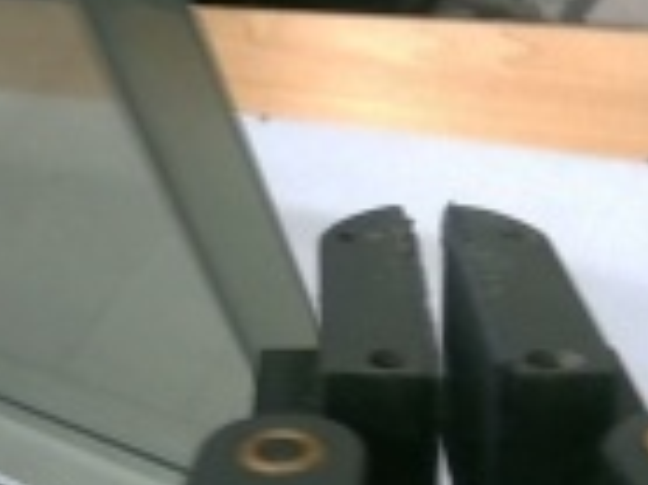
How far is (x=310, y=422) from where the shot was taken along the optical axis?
0.077 meters

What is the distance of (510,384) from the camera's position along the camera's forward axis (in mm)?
78

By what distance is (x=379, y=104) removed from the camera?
0.399 m

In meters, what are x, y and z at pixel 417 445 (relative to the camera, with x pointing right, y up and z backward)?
(0.008, -0.016, -0.080)

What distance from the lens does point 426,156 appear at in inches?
12.95

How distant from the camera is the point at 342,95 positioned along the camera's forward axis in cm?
41.1

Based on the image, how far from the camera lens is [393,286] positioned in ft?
0.307

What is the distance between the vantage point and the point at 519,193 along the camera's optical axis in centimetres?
30.3

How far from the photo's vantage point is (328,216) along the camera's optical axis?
31.8cm

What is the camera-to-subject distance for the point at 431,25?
1.414 feet
